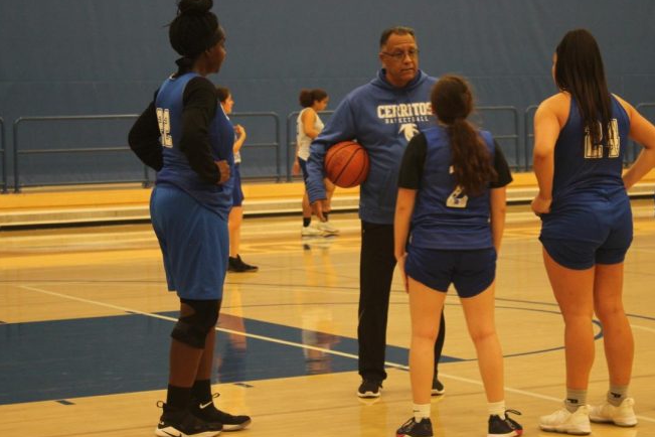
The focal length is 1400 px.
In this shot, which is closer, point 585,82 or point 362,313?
point 585,82

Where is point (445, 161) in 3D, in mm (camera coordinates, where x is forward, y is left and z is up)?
(6441, -541, 261)

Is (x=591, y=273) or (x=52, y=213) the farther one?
(x=52, y=213)

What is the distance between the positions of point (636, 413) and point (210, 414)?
2184 millimetres

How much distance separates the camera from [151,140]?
703 centimetres

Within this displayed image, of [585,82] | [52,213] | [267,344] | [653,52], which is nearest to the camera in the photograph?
[585,82]

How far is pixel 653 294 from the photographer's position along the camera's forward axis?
38.6 ft

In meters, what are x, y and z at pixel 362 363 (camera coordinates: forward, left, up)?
(7.81, -0.20, -0.81)

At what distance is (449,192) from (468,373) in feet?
7.39

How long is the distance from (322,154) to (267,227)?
11.9 m

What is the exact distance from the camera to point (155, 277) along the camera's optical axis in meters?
13.8

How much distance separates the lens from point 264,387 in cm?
811

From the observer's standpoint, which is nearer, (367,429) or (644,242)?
(367,429)

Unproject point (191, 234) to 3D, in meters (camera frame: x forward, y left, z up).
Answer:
(6.70, 0.65, -0.07)

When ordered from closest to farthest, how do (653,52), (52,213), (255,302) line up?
(255,302)
(52,213)
(653,52)

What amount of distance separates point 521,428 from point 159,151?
225cm

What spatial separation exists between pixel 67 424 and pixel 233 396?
104 cm

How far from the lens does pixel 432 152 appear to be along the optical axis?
6465mm

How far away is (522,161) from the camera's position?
82.3 feet

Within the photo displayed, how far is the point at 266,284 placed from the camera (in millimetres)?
12947

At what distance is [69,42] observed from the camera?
22920 mm

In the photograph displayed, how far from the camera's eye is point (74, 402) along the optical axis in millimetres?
7783

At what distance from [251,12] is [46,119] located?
4.96 metres
